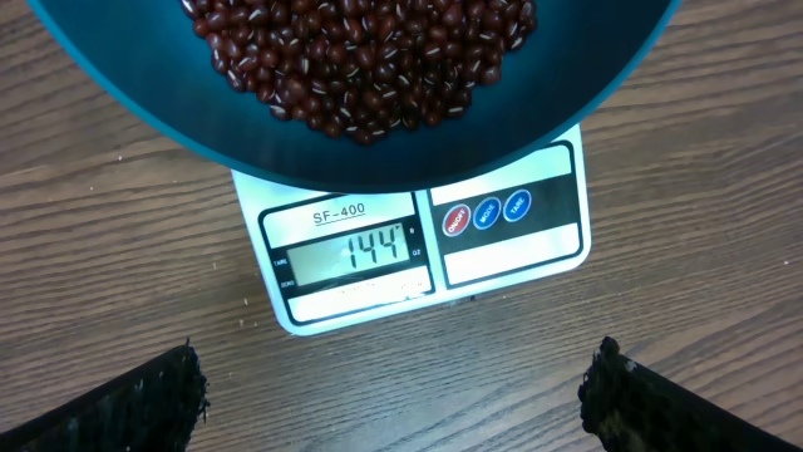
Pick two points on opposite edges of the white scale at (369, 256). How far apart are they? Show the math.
Actual span: about 15.2 cm
Opposite edges: (256, 255), (587, 210)
Span in the image = sqrt((587 - 256)^2 + (255 - 210)^2) = 334 px
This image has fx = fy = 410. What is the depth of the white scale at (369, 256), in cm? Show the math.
Depth = focal length * actual span / span in the image = 410 * 15.2 / 334 = 18.7 cm
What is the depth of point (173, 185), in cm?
19.0
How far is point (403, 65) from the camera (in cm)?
14.4
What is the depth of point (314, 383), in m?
0.206
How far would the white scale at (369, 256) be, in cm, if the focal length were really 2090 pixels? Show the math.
Depth = focal length * actual span / span in the image = 2090 * 15.2 / 334 = 95.1 cm
